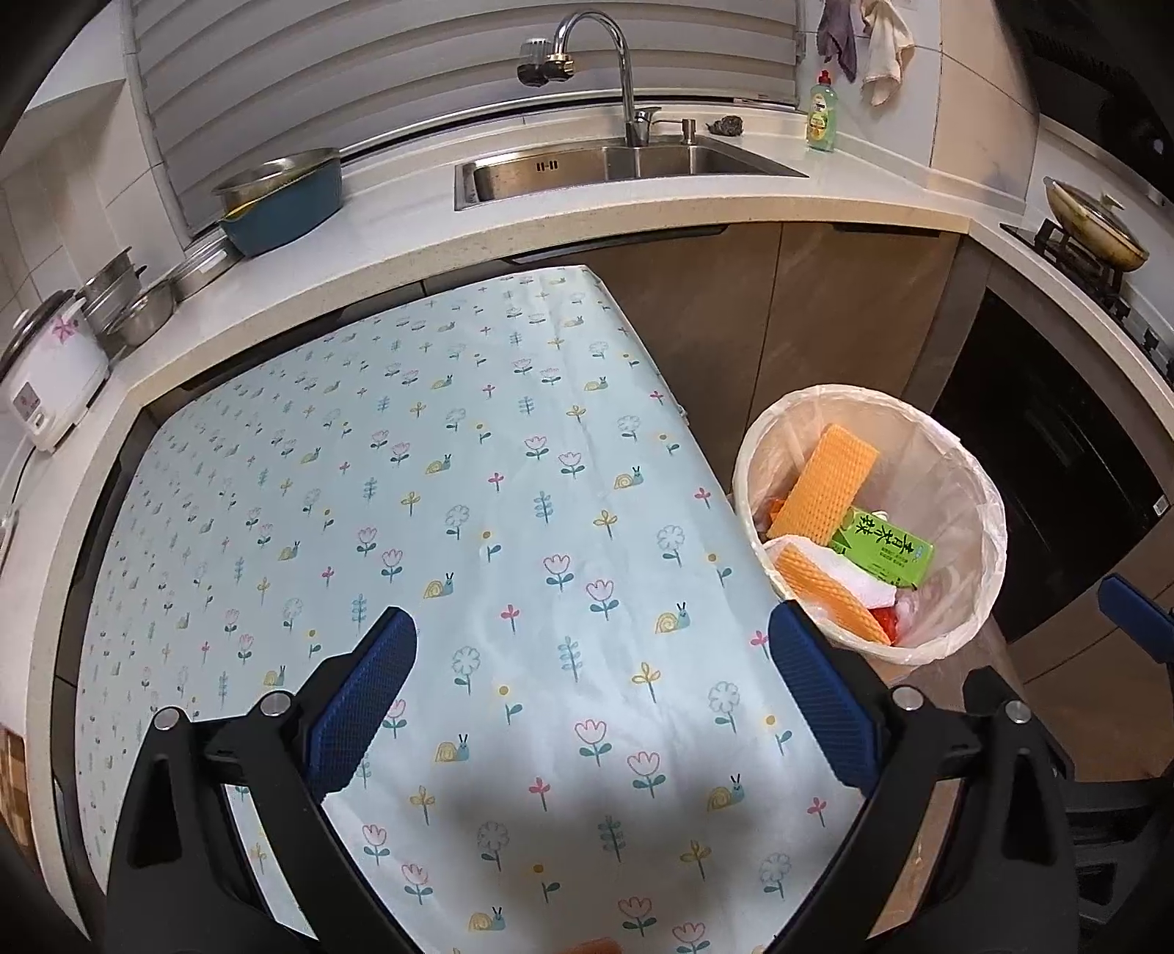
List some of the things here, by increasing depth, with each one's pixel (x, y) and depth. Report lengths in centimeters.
1. green box: [895, 556], 34.3 cm
2. orange sponge: [809, 582], 34.6 cm
3. white trash bin: [928, 486], 34.7 cm
4. orange sponge: [830, 481], 38.2 cm
5. stainless steel sink: [522, 172], 80.2 cm

